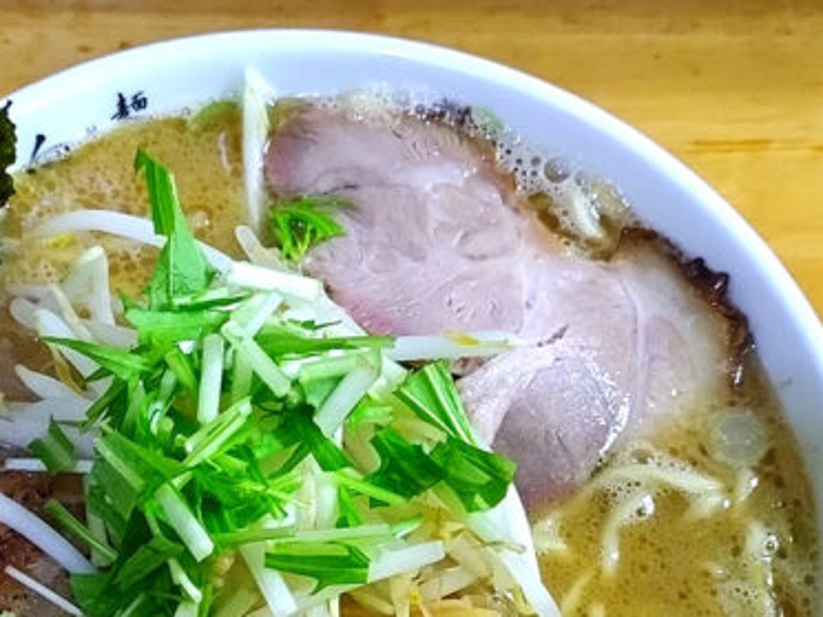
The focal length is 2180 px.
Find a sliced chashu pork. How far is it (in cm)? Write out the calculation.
Position in the image: (514, 286)
Edges: (279, 131), (691, 410)
Size in pixels = √((691 − 279)² + (410 − 131)²) = 498 px
Actual size ≈ 10.4 cm
Distance = focal length × actual size ÷ size in pixels = 2180 × 10.4 ÷ 498 = 45.5 cm
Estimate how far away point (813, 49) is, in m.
0.566
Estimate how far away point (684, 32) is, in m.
0.564
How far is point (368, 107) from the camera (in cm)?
46.2
